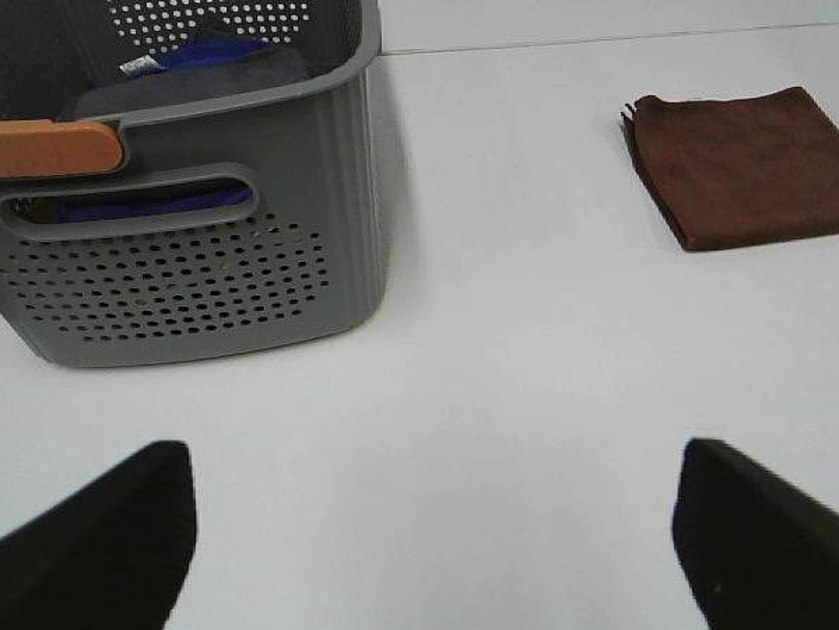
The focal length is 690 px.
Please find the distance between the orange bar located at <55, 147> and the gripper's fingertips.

24.7cm

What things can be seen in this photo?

There is a grey basket with dark and blue cloths in it, an orange bar in front of the basket, a folded brown cloth, a white table and two black gripper fingers.

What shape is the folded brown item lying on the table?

It is roughly rectangular and flat.

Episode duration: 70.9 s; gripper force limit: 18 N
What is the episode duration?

70.9 s

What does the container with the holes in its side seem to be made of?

It seems to be made of plastic.

